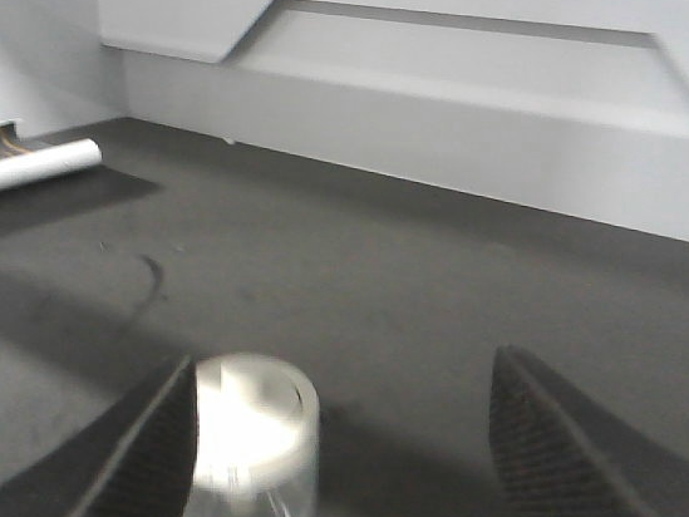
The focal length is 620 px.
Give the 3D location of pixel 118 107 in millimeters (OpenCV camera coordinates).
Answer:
(-435, -292, 1186)

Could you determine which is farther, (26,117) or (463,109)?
(26,117)

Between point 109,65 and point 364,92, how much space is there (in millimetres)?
528

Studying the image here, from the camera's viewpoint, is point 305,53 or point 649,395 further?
point 305,53

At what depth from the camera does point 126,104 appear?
1189mm

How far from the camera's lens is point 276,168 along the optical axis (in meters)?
0.956

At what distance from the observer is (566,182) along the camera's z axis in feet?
2.725

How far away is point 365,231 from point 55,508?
687mm

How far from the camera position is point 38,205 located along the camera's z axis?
30.35 inches

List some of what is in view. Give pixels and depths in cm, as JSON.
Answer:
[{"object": "jar", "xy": [246, 463], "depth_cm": 30.0}]

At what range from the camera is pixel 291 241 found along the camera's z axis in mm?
714

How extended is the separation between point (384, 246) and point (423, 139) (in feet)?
0.858

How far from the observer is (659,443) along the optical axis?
1.465 ft

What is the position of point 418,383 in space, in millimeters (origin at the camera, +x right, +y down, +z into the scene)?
(58, 98, 489)

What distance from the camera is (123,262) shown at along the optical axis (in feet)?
2.113

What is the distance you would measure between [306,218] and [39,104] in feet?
1.889

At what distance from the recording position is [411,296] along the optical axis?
0.613 metres

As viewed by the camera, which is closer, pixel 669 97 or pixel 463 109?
pixel 669 97
